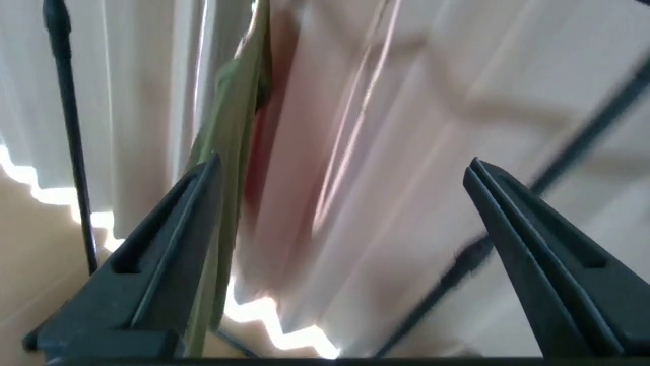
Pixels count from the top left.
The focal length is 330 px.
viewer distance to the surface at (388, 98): 58.2 centimetres
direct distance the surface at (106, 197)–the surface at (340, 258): 78.0 centimetres
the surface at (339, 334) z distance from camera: 108.0 centimetres
